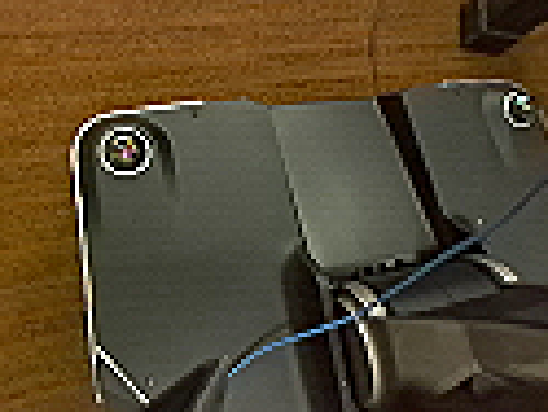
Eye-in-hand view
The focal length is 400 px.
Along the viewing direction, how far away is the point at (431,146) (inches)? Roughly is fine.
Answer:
roughly 21 in
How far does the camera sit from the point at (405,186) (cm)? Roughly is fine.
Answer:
roughly 54 cm
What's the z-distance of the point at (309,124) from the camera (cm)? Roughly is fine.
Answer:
roughly 55 cm
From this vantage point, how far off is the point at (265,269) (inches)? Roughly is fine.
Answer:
roughly 17 in
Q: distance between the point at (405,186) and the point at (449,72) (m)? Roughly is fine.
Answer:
roughly 0.49 m
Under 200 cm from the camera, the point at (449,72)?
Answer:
yes
